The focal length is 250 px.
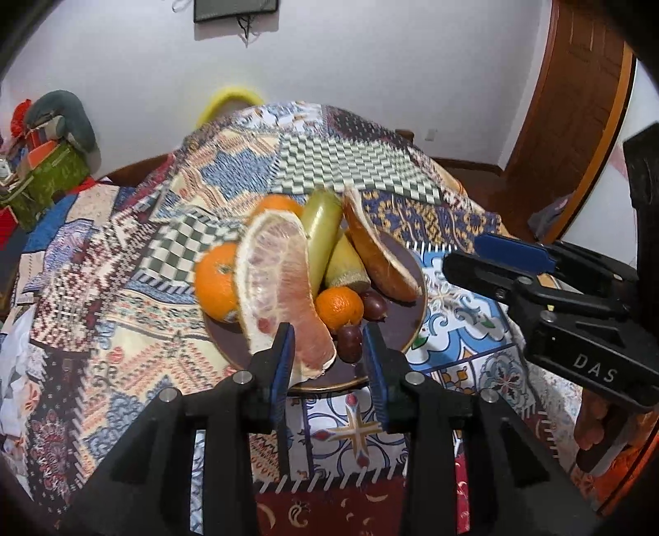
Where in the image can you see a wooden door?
[577,103]

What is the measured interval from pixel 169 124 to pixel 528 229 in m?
2.296

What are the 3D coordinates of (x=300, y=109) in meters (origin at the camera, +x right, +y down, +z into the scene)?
(-0.069, -0.356, 0.495)

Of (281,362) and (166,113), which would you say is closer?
(281,362)

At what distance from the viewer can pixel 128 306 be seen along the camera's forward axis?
167 millimetres

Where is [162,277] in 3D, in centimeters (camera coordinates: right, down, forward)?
(-16.2, 1.1, 20.6)

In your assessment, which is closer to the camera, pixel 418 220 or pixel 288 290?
pixel 288 290

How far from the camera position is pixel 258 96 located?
106.4cm

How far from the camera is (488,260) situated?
108mm

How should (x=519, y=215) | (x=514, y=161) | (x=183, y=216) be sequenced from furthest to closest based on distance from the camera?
(x=514, y=161) > (x=519, y=215) > (x=183, y=216)

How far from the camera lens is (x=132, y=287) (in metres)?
0.179

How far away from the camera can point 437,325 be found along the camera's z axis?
0.200 m

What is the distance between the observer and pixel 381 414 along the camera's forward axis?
0.070 m

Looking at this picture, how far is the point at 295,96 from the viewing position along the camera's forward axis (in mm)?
1120

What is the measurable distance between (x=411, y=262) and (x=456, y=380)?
11.4 cm

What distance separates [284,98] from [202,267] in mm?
1301

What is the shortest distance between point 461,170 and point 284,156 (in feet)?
6.022

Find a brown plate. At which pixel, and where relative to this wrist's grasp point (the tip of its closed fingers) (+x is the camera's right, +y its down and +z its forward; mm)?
(397, 330), offset (51, 14, 53)

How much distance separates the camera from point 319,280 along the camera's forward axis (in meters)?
0.190
